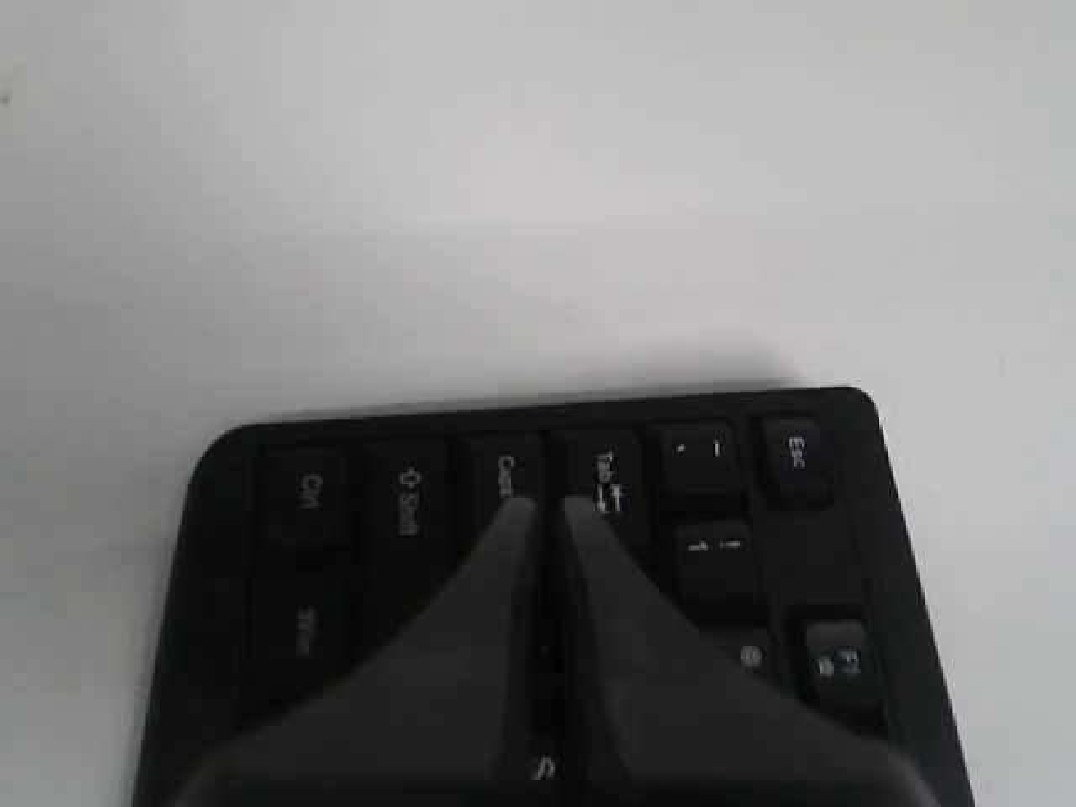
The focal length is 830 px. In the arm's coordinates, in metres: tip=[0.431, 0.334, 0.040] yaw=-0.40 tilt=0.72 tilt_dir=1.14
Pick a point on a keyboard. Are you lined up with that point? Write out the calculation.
Keyboard: at (752, 503)
Where the gripper would land if lowered straight down: (532, 625)
Offset right in the image ≈ 0.042 m
Offset up in the image ≈ 0.022 m
Image right, in the arm's axes = (cos(yaw), sin(yaw)) = (cos(-0.40), sin(-0.40)) = (0.921, -0.389)
Image up, in the arm's axes = (-sin(yaw), cos(yaw)) = (0.389, 0.921)
Move = offset right × image right + offset up × image up = 0.042 × (0.921, -0.389) + 0.022 × (0.389, 0.921) = (0.047, 0.004) m
Goal = tip + move = (0.431, 0.334) + (0.047, 0.004) = (0.478, 0.338) m
Length of the move = √(0.047² + 0.004²) = 0.047 m
Lined up (within 0.02 m)? 0.047 ≥ 0.02, so no
